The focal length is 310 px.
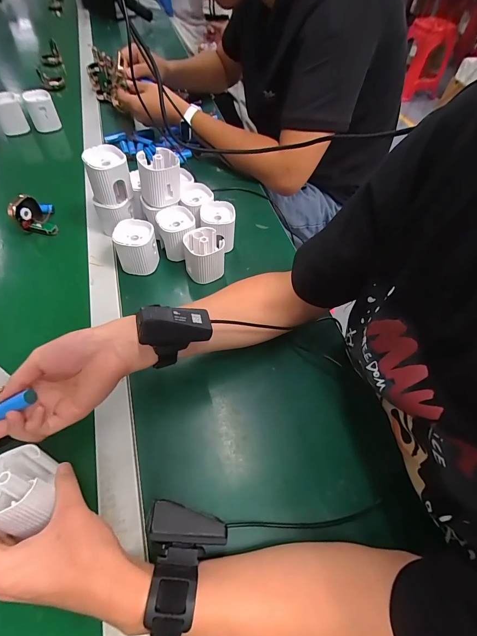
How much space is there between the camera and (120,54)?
64.4 cm

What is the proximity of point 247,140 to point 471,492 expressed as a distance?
65.9 cm

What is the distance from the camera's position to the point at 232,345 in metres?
0.367

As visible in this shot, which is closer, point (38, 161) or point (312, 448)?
point (312, 448)

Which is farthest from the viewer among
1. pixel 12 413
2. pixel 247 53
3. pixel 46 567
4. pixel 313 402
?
pixel 247 53

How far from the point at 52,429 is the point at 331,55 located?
675 mm

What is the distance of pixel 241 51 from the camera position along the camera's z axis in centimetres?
78.7

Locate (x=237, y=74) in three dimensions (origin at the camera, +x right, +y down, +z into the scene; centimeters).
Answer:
(-0.2, -70.1, 88.7)

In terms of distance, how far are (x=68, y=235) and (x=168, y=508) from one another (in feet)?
1.666

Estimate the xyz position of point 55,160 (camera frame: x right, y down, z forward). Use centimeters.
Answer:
(-47.4, -40.9, 80.7)

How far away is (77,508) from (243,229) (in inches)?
18.45

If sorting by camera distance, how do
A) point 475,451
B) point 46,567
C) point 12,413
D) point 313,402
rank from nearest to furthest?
point 475,451 → point 46,567 → point 12,413 → point 313,402

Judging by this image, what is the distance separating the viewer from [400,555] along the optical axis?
265mm

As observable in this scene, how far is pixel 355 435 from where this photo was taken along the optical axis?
0.384 meters

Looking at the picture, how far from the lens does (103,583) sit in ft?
0.755

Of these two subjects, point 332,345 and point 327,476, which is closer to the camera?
point 327,476

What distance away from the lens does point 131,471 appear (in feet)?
1.100

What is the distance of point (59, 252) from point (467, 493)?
2.199 feet

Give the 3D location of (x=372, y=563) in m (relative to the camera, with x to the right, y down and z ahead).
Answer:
(0.109, 0.201, 0.256)

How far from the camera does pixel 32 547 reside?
0.237 meters

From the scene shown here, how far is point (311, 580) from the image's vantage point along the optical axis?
0.807 ft

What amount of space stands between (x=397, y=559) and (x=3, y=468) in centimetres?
34.9

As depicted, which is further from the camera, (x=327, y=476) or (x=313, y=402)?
(x=313, y=402)
